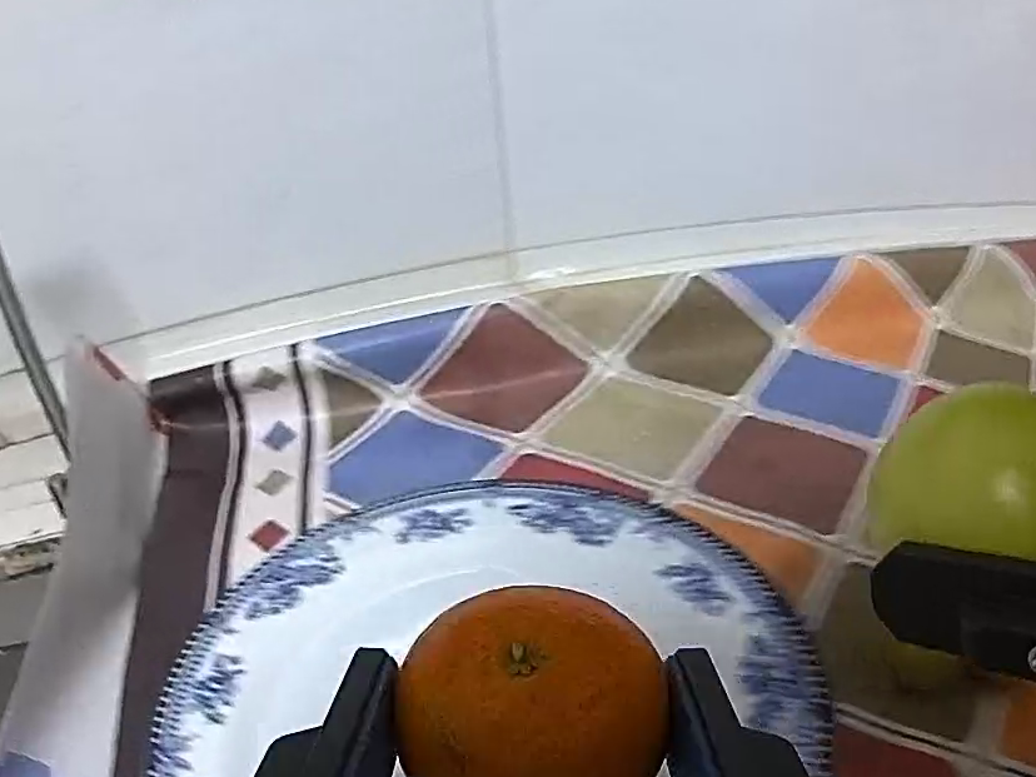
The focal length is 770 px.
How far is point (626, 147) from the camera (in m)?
0.377
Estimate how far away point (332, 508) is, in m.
0.333
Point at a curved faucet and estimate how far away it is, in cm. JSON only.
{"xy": [34, 359], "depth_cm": 26.4}
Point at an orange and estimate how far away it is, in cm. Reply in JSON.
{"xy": [527, 708], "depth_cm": 9.8}
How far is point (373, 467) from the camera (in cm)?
35.6
